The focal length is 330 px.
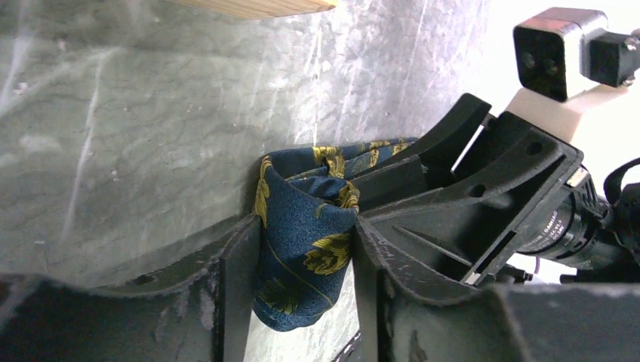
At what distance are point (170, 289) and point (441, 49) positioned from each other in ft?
1.452

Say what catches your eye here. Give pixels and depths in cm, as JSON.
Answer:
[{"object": "roll", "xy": [302, 227], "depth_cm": 13.3}]

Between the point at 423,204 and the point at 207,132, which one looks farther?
the point at 423,204

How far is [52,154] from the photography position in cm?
9.8

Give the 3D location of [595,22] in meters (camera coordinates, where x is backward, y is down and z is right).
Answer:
(-0.157, -0.078, 0.135)

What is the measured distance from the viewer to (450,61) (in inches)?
18.08

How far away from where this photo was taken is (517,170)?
0.158 m

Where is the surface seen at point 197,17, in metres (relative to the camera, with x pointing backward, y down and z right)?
(-0.130, -0.067, -0.049)

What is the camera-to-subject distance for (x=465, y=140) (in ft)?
0.692

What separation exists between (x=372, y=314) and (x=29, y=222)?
0.105 meters

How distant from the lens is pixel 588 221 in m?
0.201

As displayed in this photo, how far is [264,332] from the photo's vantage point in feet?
0.675

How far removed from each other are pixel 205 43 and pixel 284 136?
0.223 ft

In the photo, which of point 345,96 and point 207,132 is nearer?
point 207,132

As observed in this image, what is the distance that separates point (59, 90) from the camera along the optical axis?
0.097 meters

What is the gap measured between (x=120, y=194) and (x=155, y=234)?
0.023m

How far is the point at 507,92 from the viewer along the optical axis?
0.693 metres

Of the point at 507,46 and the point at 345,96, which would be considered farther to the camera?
the point at 507,46
